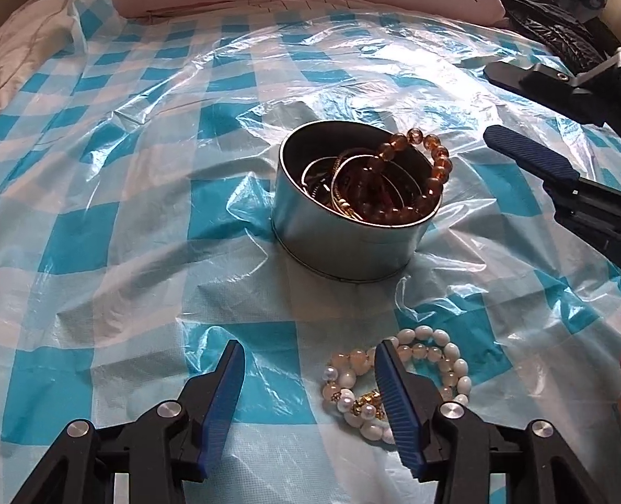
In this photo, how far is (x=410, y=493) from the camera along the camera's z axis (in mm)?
99

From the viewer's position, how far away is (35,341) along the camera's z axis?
4.84 inches

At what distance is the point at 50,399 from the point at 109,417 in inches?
1.50

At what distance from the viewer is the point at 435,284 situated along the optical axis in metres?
0.178

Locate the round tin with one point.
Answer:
(352,219)

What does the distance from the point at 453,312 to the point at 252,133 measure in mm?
193

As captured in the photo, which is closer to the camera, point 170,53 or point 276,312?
point 276,312

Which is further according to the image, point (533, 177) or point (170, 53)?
point (170, 53)

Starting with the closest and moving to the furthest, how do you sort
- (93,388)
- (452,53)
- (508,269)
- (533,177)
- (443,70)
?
(93,388) < (508,269) < (533,177) < (443,70) < (452,53)

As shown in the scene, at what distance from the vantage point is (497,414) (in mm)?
124

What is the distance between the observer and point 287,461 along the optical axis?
3.94 inches

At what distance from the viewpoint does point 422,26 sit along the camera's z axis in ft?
1.864

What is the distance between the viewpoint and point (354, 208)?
19.3 cm

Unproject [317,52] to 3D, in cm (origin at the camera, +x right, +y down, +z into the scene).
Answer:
(1.2, -30.5, 42.4)

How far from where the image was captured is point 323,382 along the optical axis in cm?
13.9

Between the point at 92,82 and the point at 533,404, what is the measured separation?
1.927 feet

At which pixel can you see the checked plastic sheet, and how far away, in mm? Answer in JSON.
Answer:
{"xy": [100, 239], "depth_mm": 176}

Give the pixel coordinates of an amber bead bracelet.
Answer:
(420, 172)

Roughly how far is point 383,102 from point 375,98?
0.010 m

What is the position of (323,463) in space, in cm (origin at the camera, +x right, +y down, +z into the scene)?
(0.5, 8.0, 10.3)
